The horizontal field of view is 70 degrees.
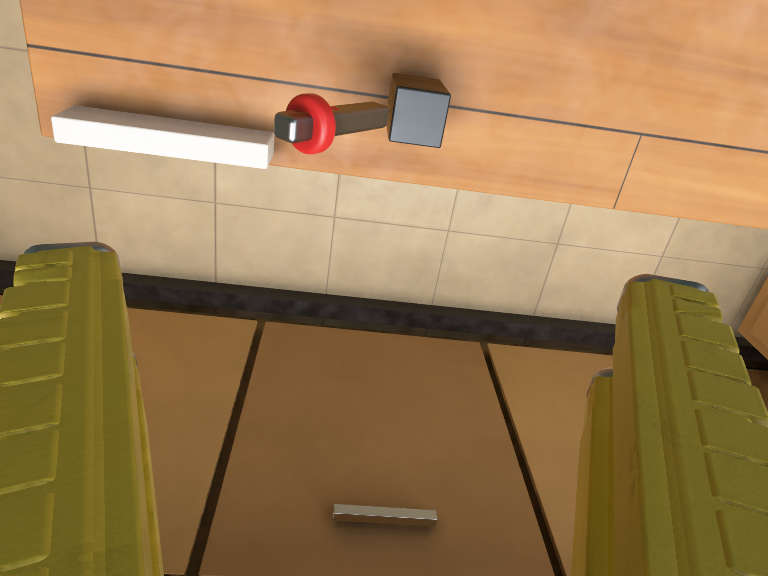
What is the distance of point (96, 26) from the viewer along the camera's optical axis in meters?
0.415

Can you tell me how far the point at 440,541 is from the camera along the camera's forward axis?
951mm

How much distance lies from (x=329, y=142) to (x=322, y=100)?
2.5 cm

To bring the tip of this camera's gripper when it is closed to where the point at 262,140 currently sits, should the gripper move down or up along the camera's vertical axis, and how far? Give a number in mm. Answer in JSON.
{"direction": "up", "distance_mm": 127}

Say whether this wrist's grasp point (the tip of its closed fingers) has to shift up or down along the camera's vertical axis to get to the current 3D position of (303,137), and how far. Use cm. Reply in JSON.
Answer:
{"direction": "up", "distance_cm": 10.1}

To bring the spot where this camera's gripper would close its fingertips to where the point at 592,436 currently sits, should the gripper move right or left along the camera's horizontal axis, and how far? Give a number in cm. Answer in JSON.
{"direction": "right", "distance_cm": 5.2}

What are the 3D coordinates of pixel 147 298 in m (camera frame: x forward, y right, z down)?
(1.453, -0.625, 0.028)

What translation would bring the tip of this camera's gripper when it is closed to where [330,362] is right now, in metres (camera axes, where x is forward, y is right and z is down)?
(1.187, -0.127, 0.170)

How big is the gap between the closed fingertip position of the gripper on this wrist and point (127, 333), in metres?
0.062

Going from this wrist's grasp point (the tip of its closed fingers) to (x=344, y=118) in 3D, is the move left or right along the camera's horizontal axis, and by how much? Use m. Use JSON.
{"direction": "left", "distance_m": 0.023}

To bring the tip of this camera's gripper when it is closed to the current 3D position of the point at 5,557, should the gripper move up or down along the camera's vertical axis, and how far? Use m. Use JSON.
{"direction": "down", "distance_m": 0.019}

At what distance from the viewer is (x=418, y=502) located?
3.331 ft

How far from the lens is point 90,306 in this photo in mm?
105

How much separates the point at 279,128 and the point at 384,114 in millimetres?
88

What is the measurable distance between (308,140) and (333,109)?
3.0 cm

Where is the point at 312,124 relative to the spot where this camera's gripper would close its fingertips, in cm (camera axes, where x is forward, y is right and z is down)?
(18.3, -4.0, -10.9)

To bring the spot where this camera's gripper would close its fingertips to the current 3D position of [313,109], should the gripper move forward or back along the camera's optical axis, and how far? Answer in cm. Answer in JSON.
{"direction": "forward", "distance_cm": 18.0}

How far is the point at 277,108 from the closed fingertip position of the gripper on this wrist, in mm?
352

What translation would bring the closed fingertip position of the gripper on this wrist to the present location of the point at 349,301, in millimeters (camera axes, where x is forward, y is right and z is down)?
(1361, -92, 26)

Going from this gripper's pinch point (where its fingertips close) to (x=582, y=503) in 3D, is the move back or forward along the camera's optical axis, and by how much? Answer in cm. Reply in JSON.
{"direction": "back", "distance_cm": 2.7}
